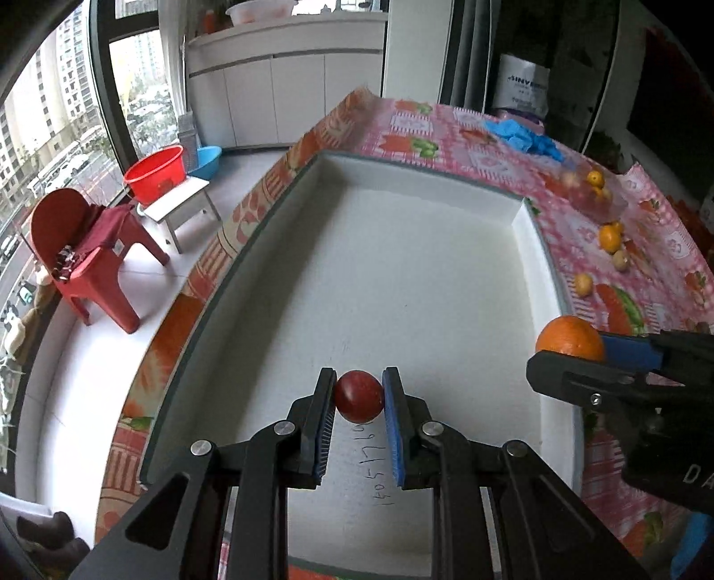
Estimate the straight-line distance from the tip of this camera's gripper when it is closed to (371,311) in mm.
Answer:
40

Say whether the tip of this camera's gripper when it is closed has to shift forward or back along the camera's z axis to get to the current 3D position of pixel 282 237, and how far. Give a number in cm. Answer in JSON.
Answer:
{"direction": "forward", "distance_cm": 5.0}

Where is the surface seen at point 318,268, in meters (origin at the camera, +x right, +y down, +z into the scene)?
(-0.026, -0.023, 0.171)

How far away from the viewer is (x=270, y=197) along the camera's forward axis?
19.1cm

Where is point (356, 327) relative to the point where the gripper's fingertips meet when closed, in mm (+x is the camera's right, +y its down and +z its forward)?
(-1, -23, 17)

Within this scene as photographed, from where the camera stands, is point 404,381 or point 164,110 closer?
point 404,381

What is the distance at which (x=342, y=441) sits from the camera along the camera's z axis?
11.3 cm

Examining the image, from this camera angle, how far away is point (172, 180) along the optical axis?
0.847m

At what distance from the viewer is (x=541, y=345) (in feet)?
0.355

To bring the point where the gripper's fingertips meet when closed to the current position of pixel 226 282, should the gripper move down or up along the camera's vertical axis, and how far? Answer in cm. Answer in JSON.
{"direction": "up", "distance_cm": 4.6}

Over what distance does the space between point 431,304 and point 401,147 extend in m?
0.239

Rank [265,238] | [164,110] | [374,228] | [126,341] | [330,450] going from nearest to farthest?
[330,450] → [265,238] → [374,228] → [126,341] → [164,110]

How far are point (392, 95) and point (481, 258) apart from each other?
1.101 metres

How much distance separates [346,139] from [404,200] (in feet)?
0.509

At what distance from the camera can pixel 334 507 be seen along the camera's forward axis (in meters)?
0.095

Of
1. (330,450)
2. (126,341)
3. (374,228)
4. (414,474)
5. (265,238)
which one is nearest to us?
(414,474)

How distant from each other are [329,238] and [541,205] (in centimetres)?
24.6

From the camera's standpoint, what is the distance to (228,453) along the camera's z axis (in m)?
0.066

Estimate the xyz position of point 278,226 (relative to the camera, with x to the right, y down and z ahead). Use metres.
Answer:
(-0.053, -0.052, 0.172)

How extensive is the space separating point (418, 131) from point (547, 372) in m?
0.380

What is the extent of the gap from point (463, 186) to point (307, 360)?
18.5 cm

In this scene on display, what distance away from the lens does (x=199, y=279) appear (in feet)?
0.444

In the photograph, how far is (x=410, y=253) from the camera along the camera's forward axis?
0.601 feet

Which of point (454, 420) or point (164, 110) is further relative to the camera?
point (164, 110)

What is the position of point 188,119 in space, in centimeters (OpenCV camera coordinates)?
(-82.5, -89.5, 91.2)

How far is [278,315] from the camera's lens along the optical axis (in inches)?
5.89

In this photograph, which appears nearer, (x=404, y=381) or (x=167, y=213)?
(x=404, y=381)
